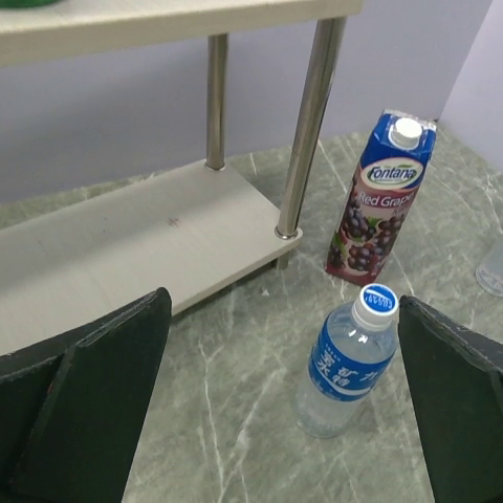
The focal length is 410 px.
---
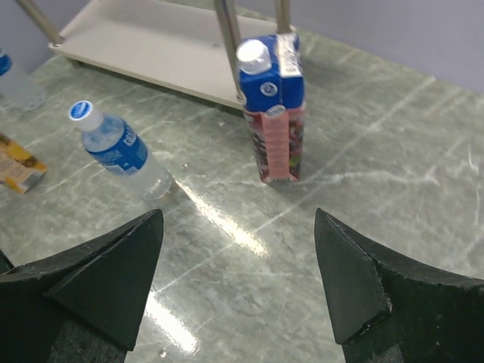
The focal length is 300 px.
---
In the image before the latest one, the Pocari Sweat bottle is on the right.
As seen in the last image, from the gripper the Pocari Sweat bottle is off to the left.
